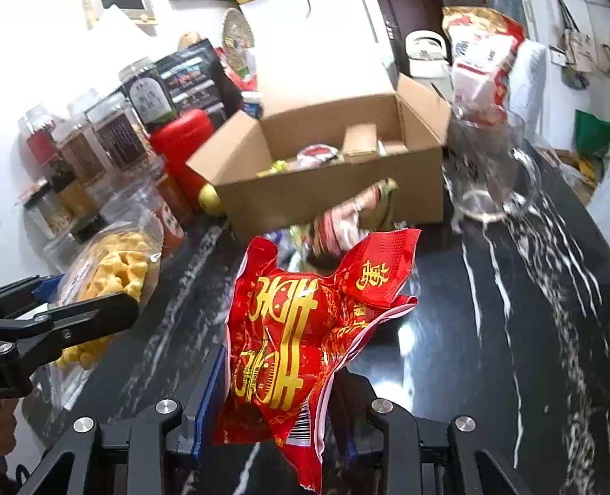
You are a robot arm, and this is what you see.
| distance the surface at (457, 378) to the surface at (381, 257) | 13.3 cm |
| camera range to the surface at (200, 361) | 22.8 cm |
| camera proximity the surface at (457, 378) vs the surface at (500, 171) | the surface at (457, 378) |
| camera range to the surface at (290, 145) | 48.4 cm |
| the surface at (176, 378) distance from the surface at (290, 145) | 41.0 cm |
| measured distance the surface at (500, 171) to the surface at (200, 361) | 33.1 cm |
| the surface at (381, 257) camera range | 10.0 cm |
